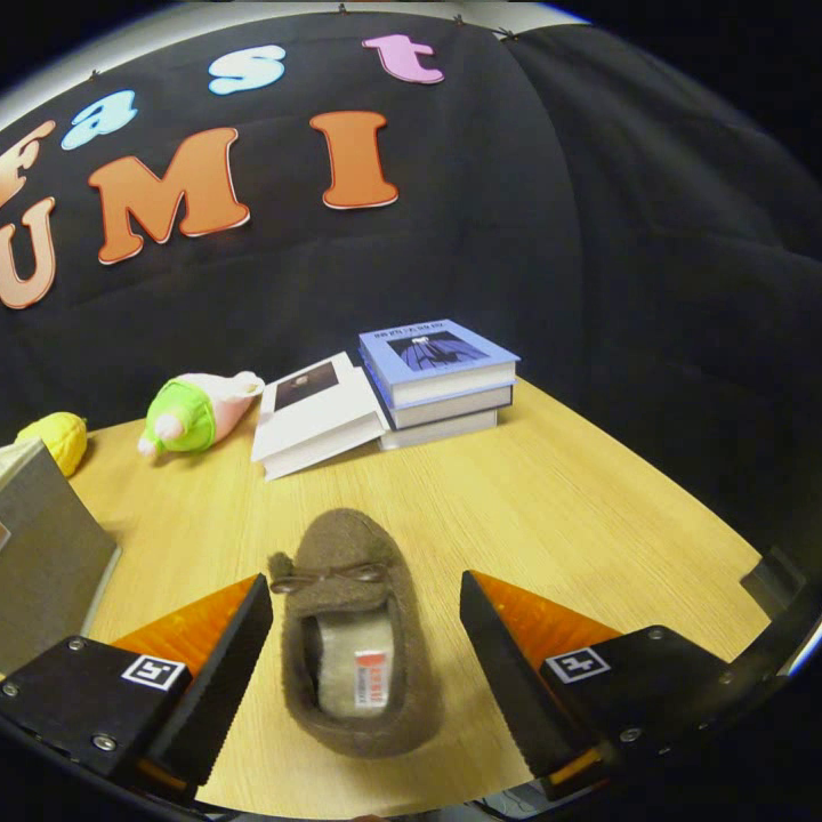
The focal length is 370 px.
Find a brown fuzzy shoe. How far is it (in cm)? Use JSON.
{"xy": [367, 688], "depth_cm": 15.5}
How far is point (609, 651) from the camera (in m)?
0.06
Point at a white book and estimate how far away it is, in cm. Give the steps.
Position in the image: (477, 420)
Endpoints: (380, 443), (497, 417)
Size in the image = √((497 − 380)² + (443 − 417)²) = 120 px
Physical size ≈ 15.7 cm
Distance = focal length × physical size ÷ size in the image = 370 × 15.7 ÷ 120 = 48.4 cm
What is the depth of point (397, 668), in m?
0.16
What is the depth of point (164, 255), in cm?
63.8
